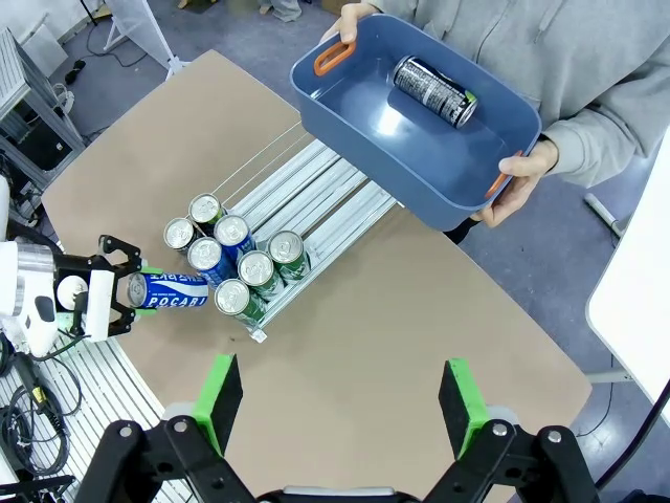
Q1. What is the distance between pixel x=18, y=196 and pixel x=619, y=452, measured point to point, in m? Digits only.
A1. 3.40

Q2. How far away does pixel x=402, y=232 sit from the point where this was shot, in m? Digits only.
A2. 0.69

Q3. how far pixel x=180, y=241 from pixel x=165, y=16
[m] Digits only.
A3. 2.54

